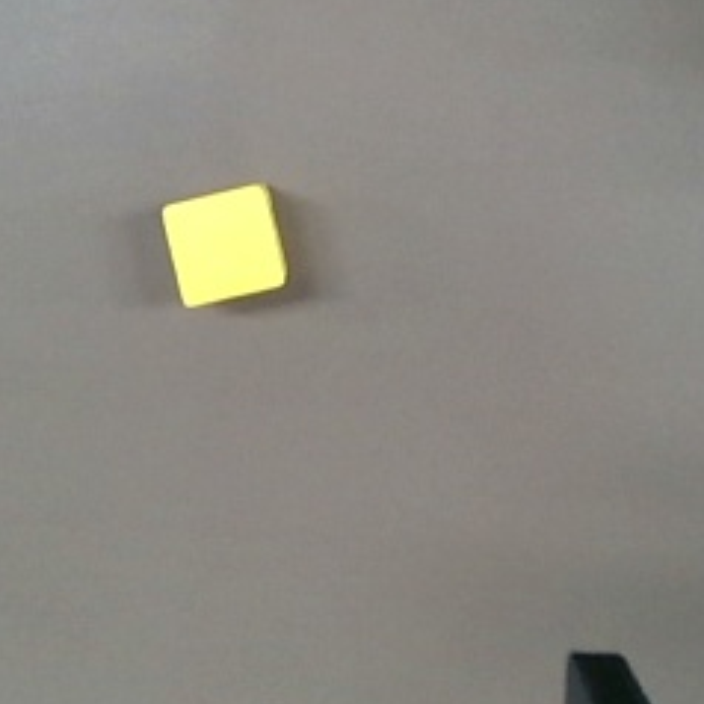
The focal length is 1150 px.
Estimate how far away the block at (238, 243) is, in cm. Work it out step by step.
True size ≈ 5.3 cm
Edges: (169, 261), (278, 233)
Size in pixels = √((278 − 169)² + (261 − 233)²) = 113 px
Depth = focal length × true size / size in pixels = 1150 × 5.3 / 113 = 53.9 cm
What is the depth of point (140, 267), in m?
0.592
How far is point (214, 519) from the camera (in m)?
0.602
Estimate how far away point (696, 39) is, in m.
0.572
